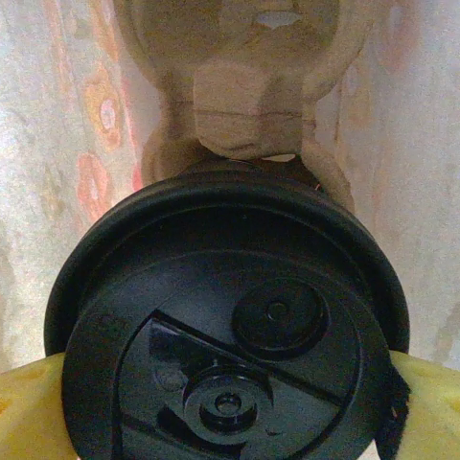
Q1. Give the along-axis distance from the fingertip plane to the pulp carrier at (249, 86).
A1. Close to 5.2 centimeters.

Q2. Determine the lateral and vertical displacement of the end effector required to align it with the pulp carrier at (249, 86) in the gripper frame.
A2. It's 0.7 centimeters right and 6.2 centimeters up.

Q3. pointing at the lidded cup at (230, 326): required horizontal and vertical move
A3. I'd say 0.1 centimeters right and 2.1 centimeters up.

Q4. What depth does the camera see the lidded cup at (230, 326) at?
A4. Around 7.8 centimeters.

